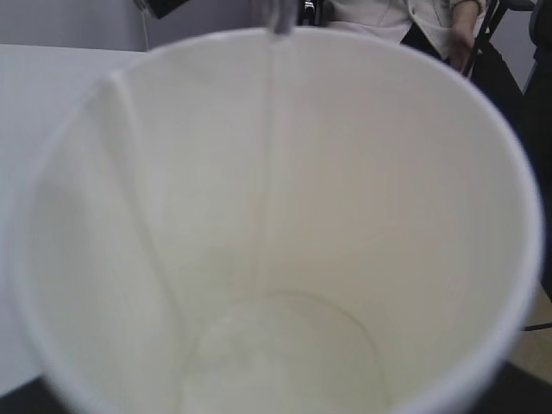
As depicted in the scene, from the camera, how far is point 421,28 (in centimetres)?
109.8

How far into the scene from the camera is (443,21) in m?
1.098

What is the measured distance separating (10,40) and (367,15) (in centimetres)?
78.4

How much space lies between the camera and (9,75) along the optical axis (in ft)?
1.621

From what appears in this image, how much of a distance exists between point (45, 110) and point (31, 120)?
21mm

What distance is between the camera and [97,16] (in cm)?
100.7

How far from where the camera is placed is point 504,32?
54.83 inches

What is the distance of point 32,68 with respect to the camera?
0.510 metres

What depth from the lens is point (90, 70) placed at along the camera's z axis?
516 millimetres

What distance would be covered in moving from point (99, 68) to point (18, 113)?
12.1 centimetres

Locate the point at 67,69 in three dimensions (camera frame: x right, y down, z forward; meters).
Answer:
(-0.250, -0.148, 0.514)

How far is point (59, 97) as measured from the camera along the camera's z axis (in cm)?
46.5

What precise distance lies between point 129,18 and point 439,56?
0.848m

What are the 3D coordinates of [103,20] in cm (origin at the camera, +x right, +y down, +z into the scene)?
(-41.9, -42.0, 104.2)

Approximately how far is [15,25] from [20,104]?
387 millimetres

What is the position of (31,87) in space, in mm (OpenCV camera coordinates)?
(-272, -117, 477)

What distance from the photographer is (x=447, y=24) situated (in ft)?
3.619
